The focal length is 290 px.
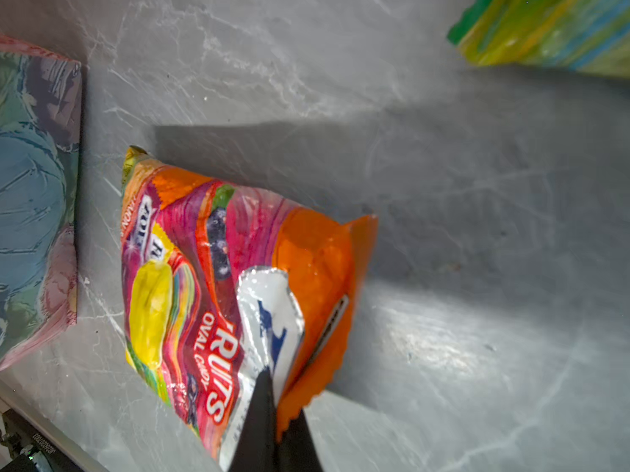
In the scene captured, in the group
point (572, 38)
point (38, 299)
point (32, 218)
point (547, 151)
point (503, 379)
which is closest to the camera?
point (572, 38)

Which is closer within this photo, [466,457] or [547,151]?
[547,151]

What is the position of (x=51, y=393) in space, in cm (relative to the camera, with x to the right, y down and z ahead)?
(-29.5, 16.5, 28.6)

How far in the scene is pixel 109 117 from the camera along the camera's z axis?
16.6cm

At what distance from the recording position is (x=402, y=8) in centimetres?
10.5

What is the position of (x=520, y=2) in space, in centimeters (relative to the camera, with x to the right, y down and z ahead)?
(5.2, -5.6, 8.0)

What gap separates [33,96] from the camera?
0.131 m

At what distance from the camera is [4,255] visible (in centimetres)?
13.4

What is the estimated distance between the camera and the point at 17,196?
13.4cm

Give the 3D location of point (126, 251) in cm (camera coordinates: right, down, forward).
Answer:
(-9.1, 0.7, 12.6)

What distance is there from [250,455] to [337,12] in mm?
138

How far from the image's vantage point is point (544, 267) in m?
0.110

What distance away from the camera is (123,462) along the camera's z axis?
254 millimetres

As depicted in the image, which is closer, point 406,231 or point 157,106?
point 406,231

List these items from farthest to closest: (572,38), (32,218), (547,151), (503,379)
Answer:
(32,218) > (503,379) > (547,151) > (572,38)

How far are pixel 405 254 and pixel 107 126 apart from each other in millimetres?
194

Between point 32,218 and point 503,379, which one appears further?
point 32,218

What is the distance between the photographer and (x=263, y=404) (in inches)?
2.97

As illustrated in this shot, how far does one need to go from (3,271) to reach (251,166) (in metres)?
0.149

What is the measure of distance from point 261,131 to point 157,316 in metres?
0.091

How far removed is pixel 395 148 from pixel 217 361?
101mm

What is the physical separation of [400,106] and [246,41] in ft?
0.248

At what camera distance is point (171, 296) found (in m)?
0.111
